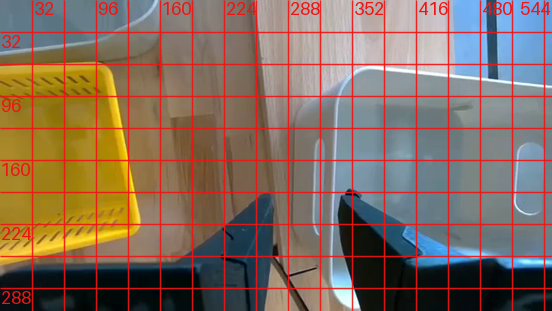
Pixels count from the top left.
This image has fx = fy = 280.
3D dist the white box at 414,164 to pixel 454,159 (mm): 51
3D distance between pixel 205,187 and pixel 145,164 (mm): 55
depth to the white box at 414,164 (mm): 281
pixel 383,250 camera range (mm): 69
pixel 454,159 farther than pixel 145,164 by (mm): 56
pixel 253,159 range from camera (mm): 269
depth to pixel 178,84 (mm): 243
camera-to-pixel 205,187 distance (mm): 255
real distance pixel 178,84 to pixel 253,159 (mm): 94
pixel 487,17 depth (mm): 1511
